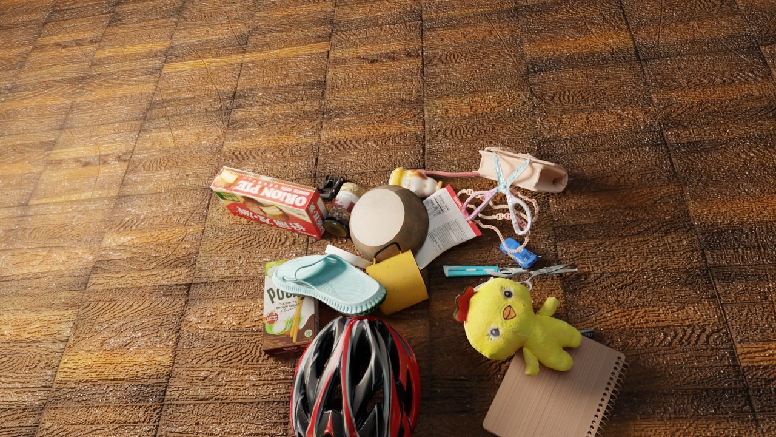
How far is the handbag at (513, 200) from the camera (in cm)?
111.3
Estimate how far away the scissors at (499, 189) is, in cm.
104.2
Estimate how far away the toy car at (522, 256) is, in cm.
104.0
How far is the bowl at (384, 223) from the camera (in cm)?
109.4
